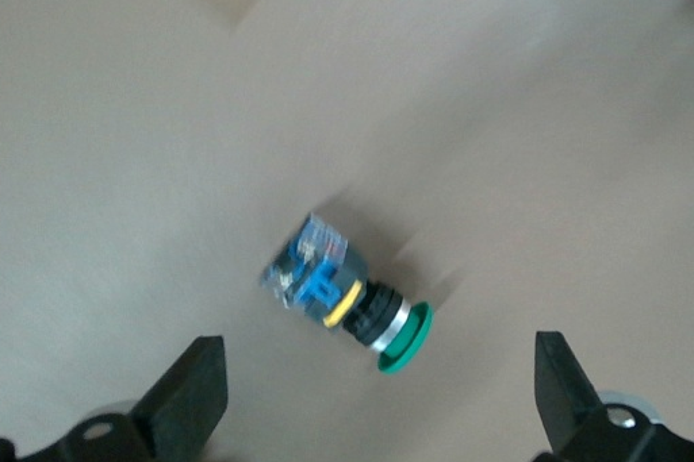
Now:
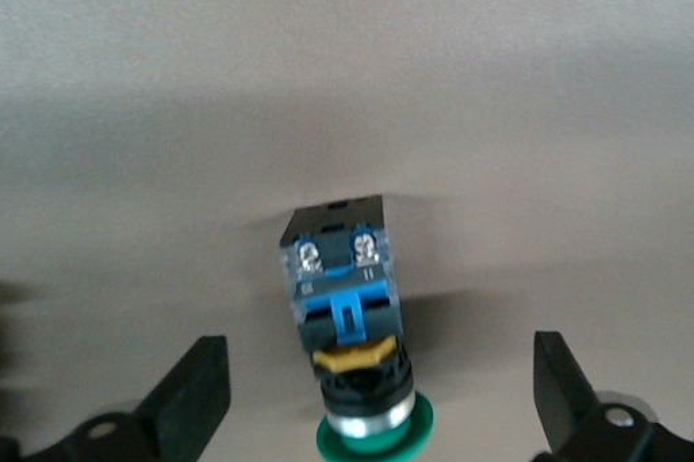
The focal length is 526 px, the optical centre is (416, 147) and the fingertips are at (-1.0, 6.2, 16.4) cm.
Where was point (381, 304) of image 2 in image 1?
[336, 269]
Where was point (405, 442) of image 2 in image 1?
[416, 332]
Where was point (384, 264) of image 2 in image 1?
[320, 249]
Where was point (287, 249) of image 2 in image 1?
[266, 282]
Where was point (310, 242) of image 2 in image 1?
[275, 269]
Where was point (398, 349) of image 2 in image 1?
[363, 287]
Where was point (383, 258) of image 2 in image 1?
[318, 246]
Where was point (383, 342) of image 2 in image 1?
[351, 289]
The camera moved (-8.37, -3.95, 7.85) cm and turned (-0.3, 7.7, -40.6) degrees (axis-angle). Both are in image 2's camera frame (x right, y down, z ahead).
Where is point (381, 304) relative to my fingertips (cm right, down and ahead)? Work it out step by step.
In image 1: (336, 269)
Lens distortion: small
Without the rotation = (336, 269) rotated by (0.3, -7.7, 40.6) degrees = (205, 162)
Disparity in x = 205 - 381 = -176 px
Pixels from centre = 205 - 416 = -211 px
Depth = (focal length * move right - pixels from centre * move ahead) / disparity = (526 * (-8.37) - (-211) * 7.85) / (-176) = (-4402.62 - (-1656.35)) / (-176) = -2746.27 / (-176) = 15.6 cm
Right of the camera = (x - centre x) * depth / focal length = (381 - 416) * 15.6 / 526 = -1.0 cm
Down from the camera = (y - centre y) * depth / focal length = (304 - 147) * 15.6 / 526 = 4.7 cm
From the fingertips = (right, down, depth) - fingertips = (-1.0, 4.7, 15.6) - (-1.0, 6.2, 16.4) = (0.0, -1.5, -0.8) cm
Between the fingers? maybe
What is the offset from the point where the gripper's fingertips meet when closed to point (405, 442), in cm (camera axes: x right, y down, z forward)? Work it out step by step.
In image 1: (416, 332)
Lens distortion: small
Without the rotation = (416, 332) rotated by (0.3, -7.7, 40.6) degrees = (228, 264)
Disparity in y = 264 - 442 = -178 px
Pixels from centre = 264 - 147 = 117 px
Depth = (focal length * move down - pixels from centre * move ahead) / disparity = (526 * (-3.95) - 117 * 7.85) / (-178) = (-2077.7 - 918.45) / (-178) = -2996.15 / (-178) = 16.8 cm
Right of the camera = (x - centre x) * depth / focal length = (405 - 416) * 16.8 / 526 = -0.4 cm
Down from the camera = (y - centre y) * depth / focal length = (442 - 147) * 16.8 / 526 = 9.4 cm
From the fingertips = (right, down, depth) - fingertips = (-0.4, 9.4, 16.8) - (-1.0, 6.2, 16.4) = (0.6, 3.2, 0.4) cm
Between the fingers? no
